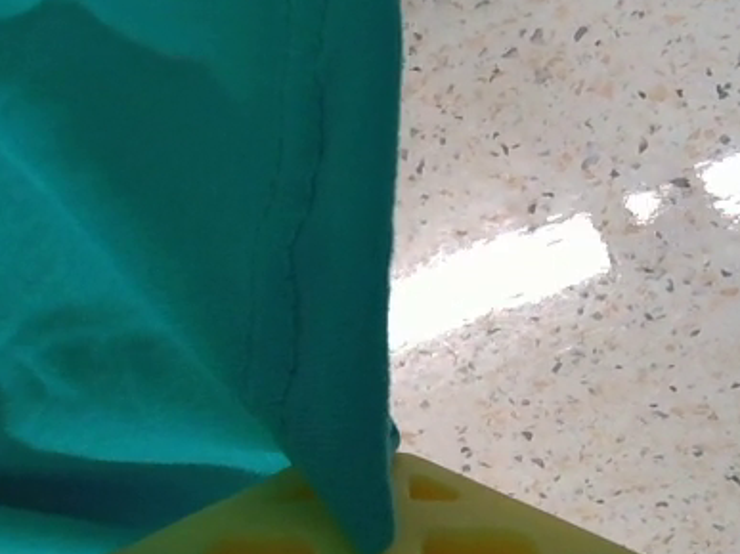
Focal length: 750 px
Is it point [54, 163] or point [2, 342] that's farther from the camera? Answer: In terms of distance to the camera, between point [54, 163] and point [2, 342] the larger belongs to point [2, 342].
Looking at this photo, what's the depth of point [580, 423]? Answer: The image puts point [580, 423] at a depth of 21 centimetres.
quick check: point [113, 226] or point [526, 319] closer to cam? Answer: Depth-wise, of point [113, 226] and point [526, 319], the nearer is point [113, 226].
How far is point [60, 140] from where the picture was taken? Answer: The z-distance from the camera to point [60, 140] is 16 centimetres.
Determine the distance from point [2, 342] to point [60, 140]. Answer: Measured in 3D, the distance from point [2, 342] to point [60, 140] is 6 centimetres.
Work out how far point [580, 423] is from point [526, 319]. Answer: The 3D distance between point [580, 423] and point [526, 319] comes to 4 centimetres.
